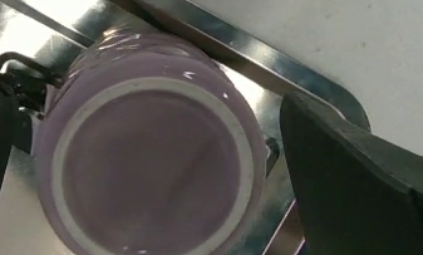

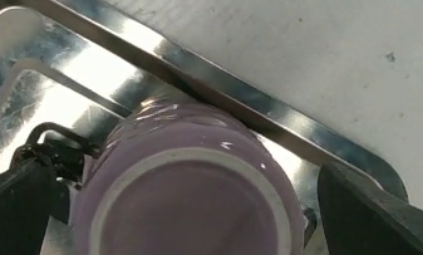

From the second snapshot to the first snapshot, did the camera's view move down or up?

Down.

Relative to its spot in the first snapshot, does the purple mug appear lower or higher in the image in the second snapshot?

Lower.

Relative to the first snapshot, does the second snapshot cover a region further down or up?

Up.

